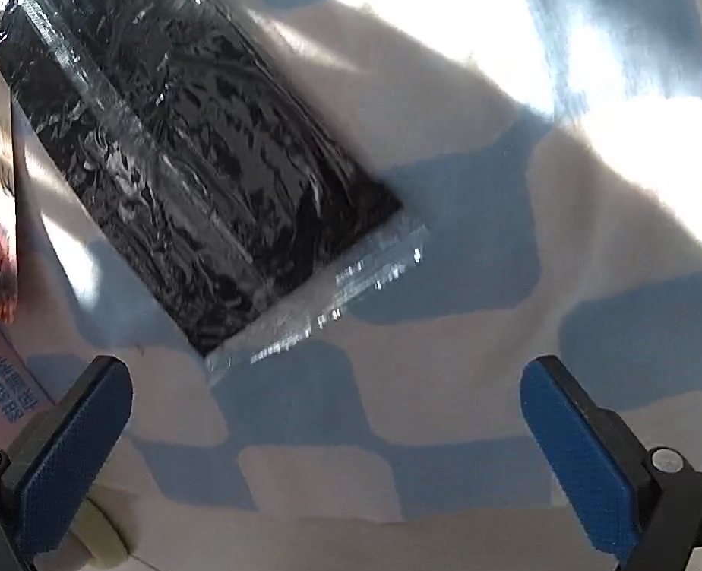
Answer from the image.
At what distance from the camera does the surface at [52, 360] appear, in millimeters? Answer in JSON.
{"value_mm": 202}

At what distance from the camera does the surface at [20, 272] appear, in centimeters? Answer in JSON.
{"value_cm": 18.7}

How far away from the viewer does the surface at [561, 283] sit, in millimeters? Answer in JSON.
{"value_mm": 128}

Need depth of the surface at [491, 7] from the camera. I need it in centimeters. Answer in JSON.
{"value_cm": 10.5}

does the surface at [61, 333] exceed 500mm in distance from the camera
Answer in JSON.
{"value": false}

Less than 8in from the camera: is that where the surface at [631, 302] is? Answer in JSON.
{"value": true}

